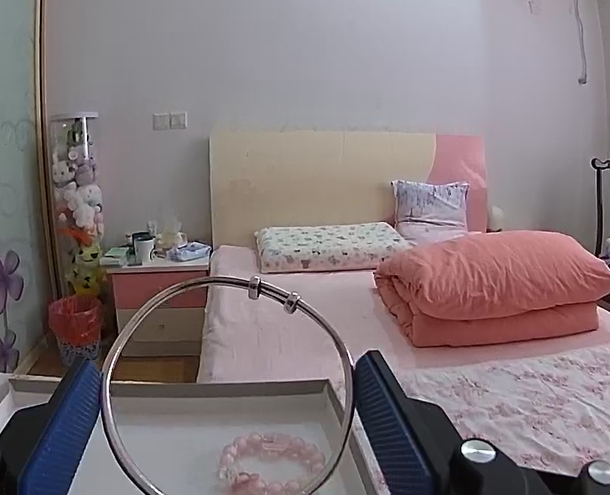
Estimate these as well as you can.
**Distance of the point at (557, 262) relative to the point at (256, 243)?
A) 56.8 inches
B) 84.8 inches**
A) 56.8 inches

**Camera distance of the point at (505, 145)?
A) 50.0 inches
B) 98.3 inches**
B) 98.3 inches

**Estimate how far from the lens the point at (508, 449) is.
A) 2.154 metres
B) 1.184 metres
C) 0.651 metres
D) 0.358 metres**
D) 0.358 metres

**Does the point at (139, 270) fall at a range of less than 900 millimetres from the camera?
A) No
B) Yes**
A) No

